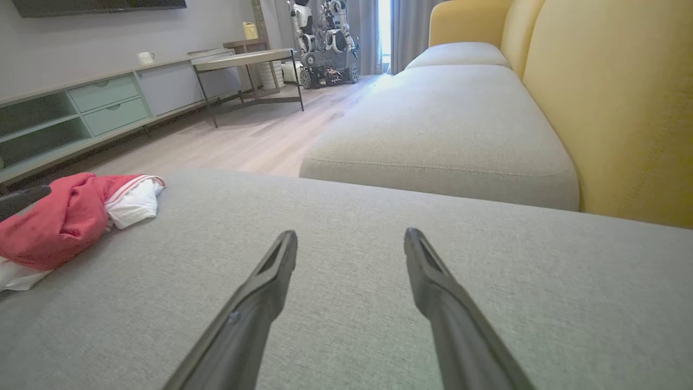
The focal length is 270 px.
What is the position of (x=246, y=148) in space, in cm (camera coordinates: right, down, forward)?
(-62.6, -42.9, 165.7)

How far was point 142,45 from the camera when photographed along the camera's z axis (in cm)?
206.7

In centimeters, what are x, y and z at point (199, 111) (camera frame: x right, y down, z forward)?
(-147.4, -105.5, 264.4)

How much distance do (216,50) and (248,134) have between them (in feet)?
4.159

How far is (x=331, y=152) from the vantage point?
58.6cm

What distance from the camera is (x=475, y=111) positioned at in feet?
2.098

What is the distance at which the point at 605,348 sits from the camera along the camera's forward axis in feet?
0.532

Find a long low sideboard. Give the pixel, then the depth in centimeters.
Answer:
[109, 103], 168.8 centimeters

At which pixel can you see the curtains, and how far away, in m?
(406,32), 3.095 m

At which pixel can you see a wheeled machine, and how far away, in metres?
[325, 43], 3.070 metres

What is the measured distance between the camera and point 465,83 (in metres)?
0.902

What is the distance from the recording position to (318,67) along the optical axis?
3.040 m

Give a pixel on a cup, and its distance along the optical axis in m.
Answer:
[145, 56], 1.934 m

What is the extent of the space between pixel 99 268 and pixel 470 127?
2.136 ft

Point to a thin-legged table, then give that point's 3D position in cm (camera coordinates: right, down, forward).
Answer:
[249, 60], at (-71.7, -115.7, 194.5)

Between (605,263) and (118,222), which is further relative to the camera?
(118,222)

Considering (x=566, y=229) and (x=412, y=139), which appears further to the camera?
(x=412, y=139)

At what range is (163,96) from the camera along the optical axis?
6.586 feet

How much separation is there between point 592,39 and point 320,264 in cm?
71.9

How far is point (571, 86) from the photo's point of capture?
0.587m

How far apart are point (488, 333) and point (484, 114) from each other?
68.7cm

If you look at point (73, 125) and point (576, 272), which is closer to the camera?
point (576, 272)
